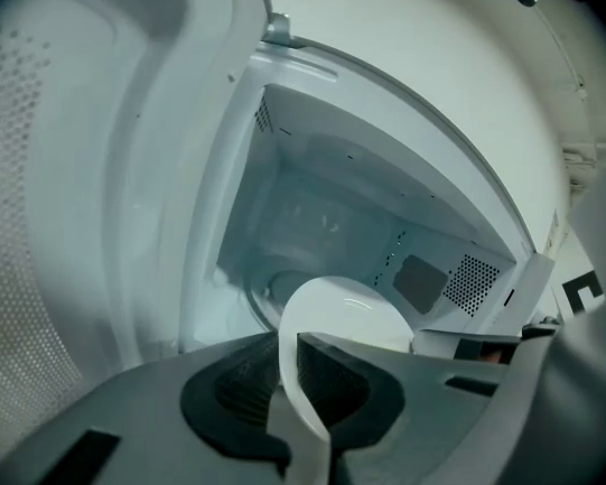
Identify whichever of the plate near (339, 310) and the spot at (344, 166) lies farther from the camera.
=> The spot at (344, 166).
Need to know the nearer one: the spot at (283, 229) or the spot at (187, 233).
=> The spot at (187, 233).
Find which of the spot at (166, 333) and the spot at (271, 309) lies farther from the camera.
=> The spot at (271, 309).
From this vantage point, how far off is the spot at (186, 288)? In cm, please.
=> Roughly 9.1 cm.
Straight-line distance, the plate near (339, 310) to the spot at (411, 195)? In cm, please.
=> Roughly 20.1 cm.
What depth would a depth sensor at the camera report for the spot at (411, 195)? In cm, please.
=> Roughly 23.0 cm.
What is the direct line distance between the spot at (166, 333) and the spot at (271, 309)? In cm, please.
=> Roughly 11.7 cm.
